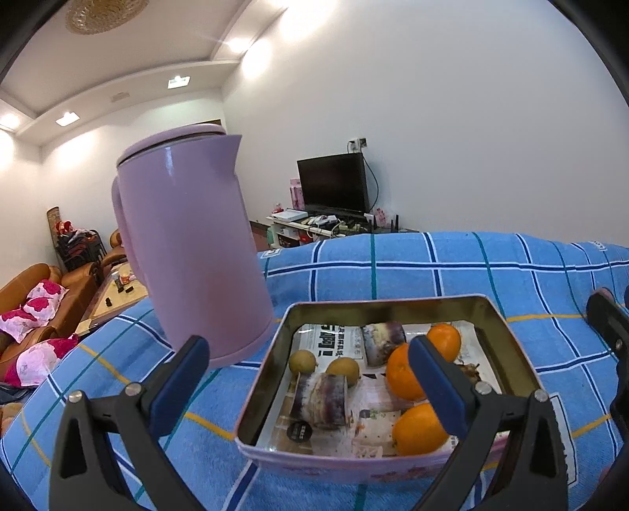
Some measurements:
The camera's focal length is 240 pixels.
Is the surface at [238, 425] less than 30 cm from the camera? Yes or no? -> yes
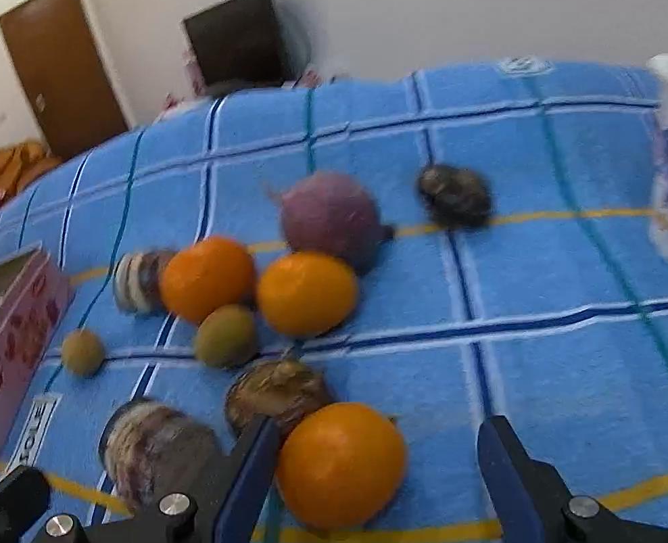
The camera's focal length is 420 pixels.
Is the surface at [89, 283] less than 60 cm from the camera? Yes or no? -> yes
